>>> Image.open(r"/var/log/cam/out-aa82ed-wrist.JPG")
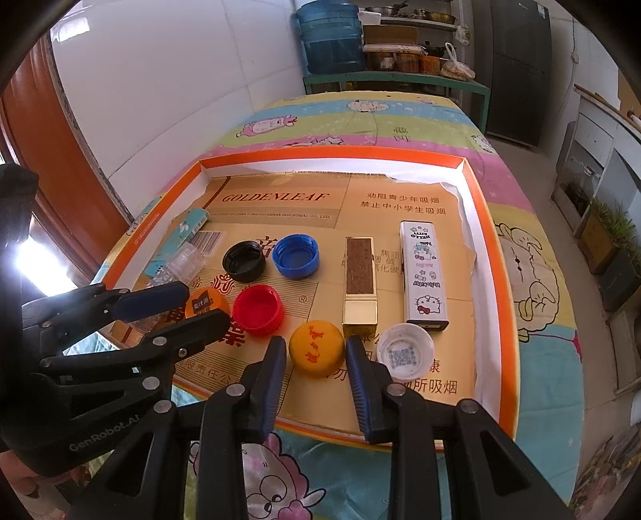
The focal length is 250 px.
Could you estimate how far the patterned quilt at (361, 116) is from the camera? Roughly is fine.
Depth: 0.36 m.
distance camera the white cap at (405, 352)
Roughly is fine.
0.12 m from the camera.
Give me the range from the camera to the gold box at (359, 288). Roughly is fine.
Approximately 0.13 m.
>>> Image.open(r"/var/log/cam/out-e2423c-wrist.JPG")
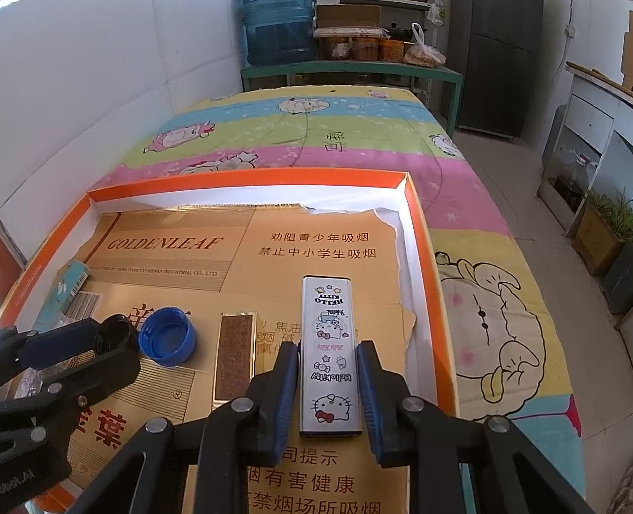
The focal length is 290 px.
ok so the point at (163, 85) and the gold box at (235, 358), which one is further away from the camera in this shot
It would be the point at (163, 85).
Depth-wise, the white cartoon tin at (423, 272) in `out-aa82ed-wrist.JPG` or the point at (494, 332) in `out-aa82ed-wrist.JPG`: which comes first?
The point at (494, 332) in `out-aa82ed-wrist.JPG` is closer.
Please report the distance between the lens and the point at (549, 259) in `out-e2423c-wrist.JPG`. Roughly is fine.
About 0.86 m from the camera.
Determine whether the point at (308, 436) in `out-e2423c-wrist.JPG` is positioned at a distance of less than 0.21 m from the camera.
yes
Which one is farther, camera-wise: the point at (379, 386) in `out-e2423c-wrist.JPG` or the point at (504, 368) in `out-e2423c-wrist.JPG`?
The point at (504, 368) in `out-e2423c-wrist.JPG`.
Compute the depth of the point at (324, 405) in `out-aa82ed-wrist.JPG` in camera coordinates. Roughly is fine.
Approximately 0.12 m.
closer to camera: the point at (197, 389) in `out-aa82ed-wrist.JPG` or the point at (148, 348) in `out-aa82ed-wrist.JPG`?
The nearer one is the point at (148, 348) in `out-aa82ed-wrist.JPG`.
